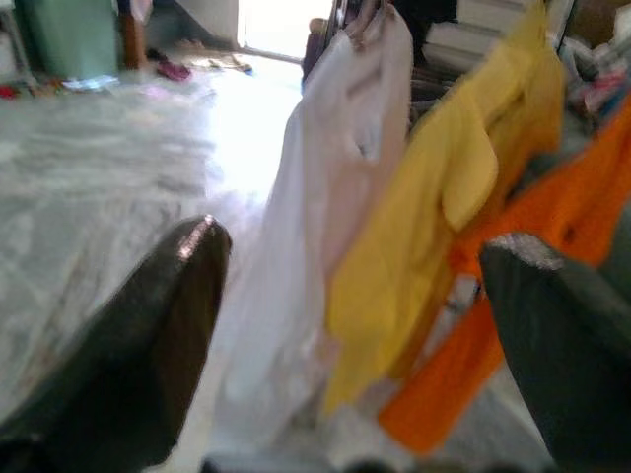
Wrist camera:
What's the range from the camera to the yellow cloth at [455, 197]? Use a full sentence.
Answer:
Measured from the camera, the yellow cloth at [455, 197] is 0.410 metres away.
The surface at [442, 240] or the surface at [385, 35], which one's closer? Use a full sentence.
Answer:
Depth-wise, of the surface at [385, 35] and the surface at [442, 240], the nearer is the surface at [385, 35].
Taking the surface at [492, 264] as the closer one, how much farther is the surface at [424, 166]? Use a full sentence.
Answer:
From the camera, the surface at [424, 166] is more distant than the surface at [492, 264] by 0.316 metres.
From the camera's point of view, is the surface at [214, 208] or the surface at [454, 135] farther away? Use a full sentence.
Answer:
Between the surface at [454, 135] and the surface at [214, 208], the greater distance from the camera belongs to the surface at [214, 208].
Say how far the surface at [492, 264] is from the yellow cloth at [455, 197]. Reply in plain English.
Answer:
Straight-line distance, the surface at [492, 264] to the yellow cloth at [455, 197]: 0.337 metres.
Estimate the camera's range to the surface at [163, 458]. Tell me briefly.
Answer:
The depth at the surface at [163, 458] is 0.075 metres.
